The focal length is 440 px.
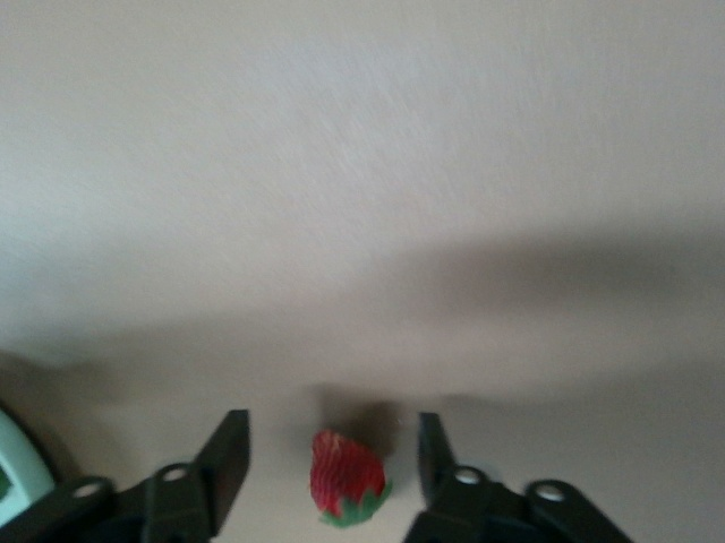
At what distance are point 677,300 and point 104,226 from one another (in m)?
0.23

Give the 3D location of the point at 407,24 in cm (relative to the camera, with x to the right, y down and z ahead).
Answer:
(1.5, -8.8, 15.3)

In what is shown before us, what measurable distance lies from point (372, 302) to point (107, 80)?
14.9cm

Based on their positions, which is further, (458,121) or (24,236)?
(24,236)

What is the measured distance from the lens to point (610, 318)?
6.01 inches

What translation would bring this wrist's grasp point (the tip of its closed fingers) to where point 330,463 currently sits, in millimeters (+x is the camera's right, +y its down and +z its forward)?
(-3, 13, 3)

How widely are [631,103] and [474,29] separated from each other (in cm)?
5.7

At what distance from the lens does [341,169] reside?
0.17 metres

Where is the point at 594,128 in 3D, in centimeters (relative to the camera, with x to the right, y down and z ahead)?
(7.6, -4.8, 14.4)

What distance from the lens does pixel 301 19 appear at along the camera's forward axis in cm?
16.2

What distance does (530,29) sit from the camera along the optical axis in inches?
5.67

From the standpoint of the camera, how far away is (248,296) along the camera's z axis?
188mm

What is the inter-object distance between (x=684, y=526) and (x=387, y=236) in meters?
0.15

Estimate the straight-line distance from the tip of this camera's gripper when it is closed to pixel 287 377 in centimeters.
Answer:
3.8

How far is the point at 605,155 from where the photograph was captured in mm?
145

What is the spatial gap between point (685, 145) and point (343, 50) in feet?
0.39

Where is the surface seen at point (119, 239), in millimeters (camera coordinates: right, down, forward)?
(-113, -16, 200)

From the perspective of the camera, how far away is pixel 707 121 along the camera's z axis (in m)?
0.14

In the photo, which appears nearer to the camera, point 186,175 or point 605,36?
point 605,36

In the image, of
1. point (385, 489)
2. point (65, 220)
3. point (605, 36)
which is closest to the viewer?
point (605, 36)

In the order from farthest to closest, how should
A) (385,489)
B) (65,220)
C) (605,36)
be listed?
(65,220) → (385,489) → (605,36)

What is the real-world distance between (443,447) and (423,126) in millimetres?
108

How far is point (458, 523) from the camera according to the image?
0.09 metres

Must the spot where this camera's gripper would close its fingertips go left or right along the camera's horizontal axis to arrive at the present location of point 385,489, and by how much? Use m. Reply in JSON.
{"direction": "right", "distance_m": 0.019}

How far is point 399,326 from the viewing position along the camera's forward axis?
0.568ft

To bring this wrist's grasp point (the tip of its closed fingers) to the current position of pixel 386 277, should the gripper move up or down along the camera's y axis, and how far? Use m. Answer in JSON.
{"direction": "up", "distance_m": 0.058}

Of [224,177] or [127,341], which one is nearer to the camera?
[224,177]
